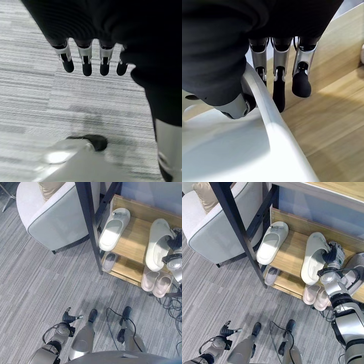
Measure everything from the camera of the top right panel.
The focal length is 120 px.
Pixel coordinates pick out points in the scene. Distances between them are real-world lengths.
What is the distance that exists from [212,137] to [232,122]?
27mm

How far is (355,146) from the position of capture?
12.8 centimetres

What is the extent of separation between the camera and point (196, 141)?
0.440 feet

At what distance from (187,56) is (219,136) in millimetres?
111

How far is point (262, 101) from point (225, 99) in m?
0.027

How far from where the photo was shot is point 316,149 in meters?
0.139

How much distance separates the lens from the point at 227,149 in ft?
0.413

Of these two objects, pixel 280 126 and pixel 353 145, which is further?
pixel 353 145

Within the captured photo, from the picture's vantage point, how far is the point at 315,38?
0.306 feet

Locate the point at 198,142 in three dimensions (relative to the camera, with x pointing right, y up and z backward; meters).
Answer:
(-0.085, -0.058, -0.133)

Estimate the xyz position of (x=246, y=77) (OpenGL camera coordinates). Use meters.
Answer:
(-0.018, 0.009, -0.082)

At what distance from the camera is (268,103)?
0.233ft

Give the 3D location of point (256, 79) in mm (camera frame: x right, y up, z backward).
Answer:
(-11, 8, -80)

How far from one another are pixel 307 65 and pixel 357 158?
10.8cm

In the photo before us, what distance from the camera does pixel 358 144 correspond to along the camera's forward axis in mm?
128

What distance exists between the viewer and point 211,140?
133 millimetres

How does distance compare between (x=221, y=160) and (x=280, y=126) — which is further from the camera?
(x=221, y=160)

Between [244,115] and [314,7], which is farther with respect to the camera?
[244,115]

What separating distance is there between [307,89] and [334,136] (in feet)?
0.234

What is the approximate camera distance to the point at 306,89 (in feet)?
0.391

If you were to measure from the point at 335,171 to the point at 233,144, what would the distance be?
0.361 feet
